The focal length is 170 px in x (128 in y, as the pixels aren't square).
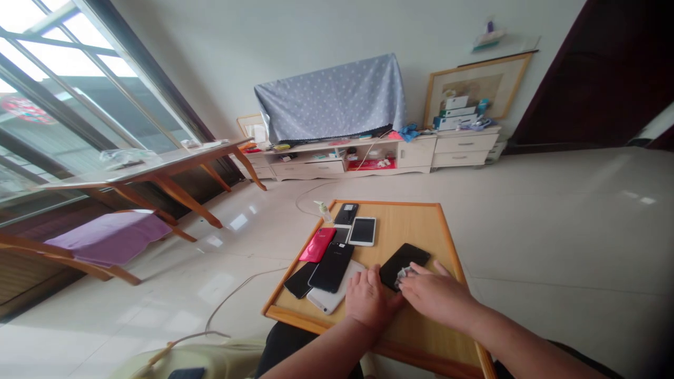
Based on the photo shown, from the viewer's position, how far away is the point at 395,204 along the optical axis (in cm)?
68.7

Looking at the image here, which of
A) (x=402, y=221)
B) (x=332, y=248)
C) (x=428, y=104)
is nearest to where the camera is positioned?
(x=332, y=248)

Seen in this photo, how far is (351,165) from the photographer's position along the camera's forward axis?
2.10m

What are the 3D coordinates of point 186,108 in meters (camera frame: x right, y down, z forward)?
(-1.783, -1.335, 1.972)

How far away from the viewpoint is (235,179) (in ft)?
8.71

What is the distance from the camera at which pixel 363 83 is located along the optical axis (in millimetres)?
1439

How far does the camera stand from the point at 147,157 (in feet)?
5.17

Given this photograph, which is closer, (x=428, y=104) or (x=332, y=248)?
(x=332, y=248)

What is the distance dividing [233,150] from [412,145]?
1.79 metres

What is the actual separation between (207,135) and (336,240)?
8.720ft

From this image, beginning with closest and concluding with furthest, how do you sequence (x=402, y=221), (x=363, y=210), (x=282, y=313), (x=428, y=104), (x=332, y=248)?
(x=282, y=313), (x=332, y=248), (x=402, y=221), (x=363, y=210), (x=428, y=104)

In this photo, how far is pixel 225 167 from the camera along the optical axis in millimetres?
2497

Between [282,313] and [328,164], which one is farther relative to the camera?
[328,164]

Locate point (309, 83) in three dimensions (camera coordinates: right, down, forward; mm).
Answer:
(-260, -1322, 1510)

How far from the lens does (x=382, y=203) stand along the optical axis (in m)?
0.70

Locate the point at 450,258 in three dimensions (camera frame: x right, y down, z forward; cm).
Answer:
(28.9, 21.7, 43.2)

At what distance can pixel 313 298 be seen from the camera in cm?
39.3

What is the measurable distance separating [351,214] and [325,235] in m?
0.15

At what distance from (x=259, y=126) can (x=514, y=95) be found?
485.9cm

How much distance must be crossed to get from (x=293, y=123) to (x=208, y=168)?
1323 mm

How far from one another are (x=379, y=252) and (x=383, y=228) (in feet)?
0.37

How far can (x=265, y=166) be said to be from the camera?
2210 mm

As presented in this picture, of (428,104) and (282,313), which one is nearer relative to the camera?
(282,313)
